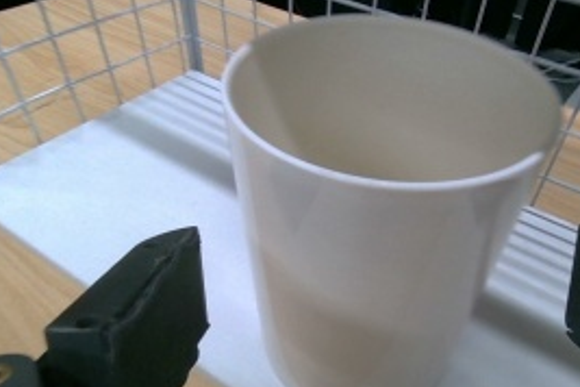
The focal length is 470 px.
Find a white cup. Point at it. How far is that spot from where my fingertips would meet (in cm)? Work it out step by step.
Where the fingertips would meet: at (381, 244), depth: about 11.2 cm
White cup: at (394, 116), depth: about 13.9 cm
Ahead = object depth - fingertip depth = 13.9 - 11.2 = 2.7 cm
Right of the fingertips: about 0.6 cm
Down from the fingertips: about -3.6 cm
Straight-line distance = sqrt(ahead^2 + right^2 + down^2) = sqrt(2.7^2 + 0.6^2 + (-3.6)^2) = 4.5 cm
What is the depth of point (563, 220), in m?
0.229
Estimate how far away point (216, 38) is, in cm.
38.2
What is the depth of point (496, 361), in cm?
17.0
